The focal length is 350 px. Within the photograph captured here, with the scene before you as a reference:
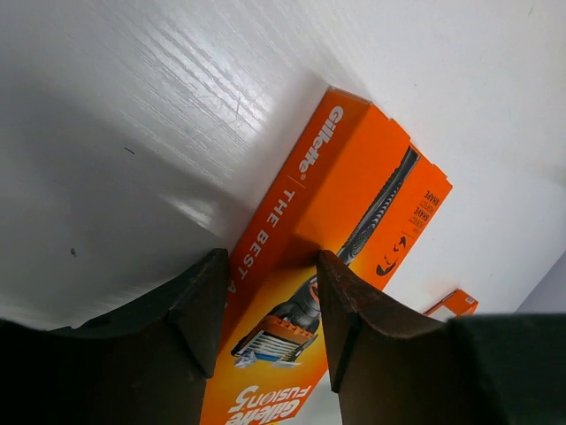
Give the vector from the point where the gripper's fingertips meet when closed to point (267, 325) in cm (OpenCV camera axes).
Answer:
(-0.2, 3.1, 0.2)

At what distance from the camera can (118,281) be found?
125 millimetres

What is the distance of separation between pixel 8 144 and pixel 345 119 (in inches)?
4.05

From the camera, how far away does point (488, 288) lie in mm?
472

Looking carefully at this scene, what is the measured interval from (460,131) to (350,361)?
0.618 ft

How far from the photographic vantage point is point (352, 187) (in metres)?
0.14

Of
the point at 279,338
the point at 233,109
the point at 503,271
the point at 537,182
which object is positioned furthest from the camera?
the point at 503,271

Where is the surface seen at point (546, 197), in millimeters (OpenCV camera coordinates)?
(317, -25, 415)

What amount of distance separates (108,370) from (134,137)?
0.07 m

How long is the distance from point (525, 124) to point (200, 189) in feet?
0.89

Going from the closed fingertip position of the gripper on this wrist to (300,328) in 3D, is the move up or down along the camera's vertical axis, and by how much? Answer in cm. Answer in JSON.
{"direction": "down", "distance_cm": 3.8}

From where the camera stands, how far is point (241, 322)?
142 millimetres

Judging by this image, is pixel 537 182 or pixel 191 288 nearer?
pixel 191 288

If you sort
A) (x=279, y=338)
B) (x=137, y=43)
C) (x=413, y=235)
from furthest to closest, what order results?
(x=413, y=235) → (x=279, y=338) → (x=137, y=43)

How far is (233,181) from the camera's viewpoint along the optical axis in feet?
0.44

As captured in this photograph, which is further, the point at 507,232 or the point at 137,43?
the point at 507,232

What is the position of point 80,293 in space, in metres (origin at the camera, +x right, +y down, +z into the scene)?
(-0.071, 0.026, 0.118)

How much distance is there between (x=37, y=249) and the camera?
10.3 centimetres

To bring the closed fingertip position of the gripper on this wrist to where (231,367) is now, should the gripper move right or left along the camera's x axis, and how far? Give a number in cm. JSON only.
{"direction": "left", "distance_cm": 1.8}

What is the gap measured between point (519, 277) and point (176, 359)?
0.64 metres

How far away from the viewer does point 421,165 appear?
15.9 cm

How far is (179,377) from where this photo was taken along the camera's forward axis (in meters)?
0.08

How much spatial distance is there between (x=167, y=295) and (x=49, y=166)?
0.157ft

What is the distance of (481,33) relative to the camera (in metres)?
0.18

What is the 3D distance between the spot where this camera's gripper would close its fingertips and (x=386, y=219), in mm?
57

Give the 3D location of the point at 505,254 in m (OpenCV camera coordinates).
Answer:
(0.280, 0.047, 0.436)
